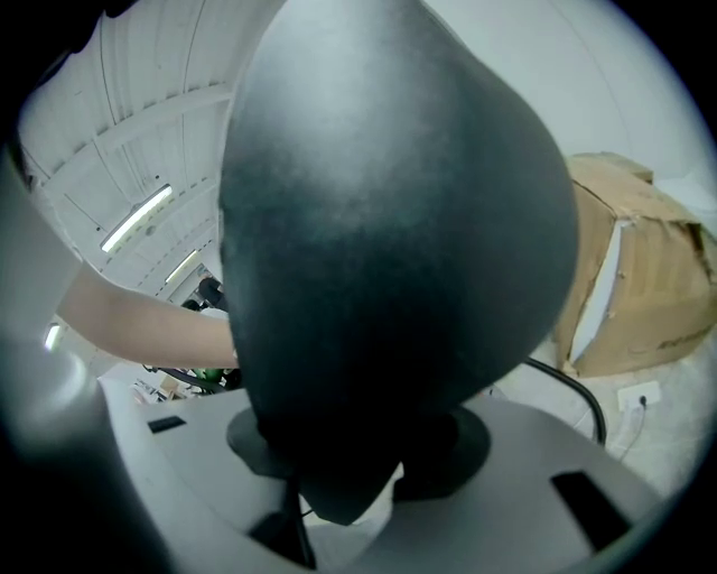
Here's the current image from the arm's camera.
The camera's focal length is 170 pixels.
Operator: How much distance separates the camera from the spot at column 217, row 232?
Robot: Looks like 4177 millimeters.
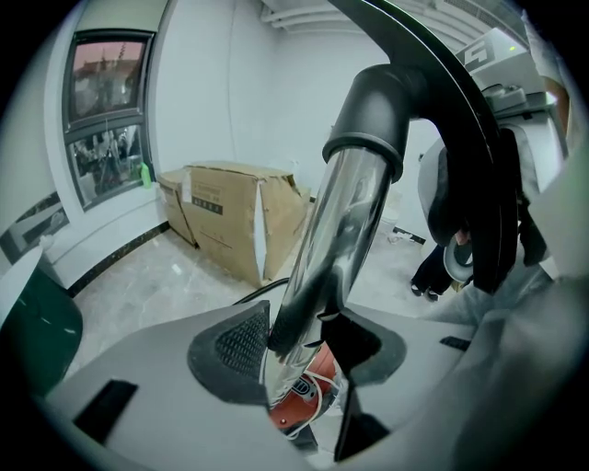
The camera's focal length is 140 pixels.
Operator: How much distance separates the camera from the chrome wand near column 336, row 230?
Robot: Looks like 69 millimeters.
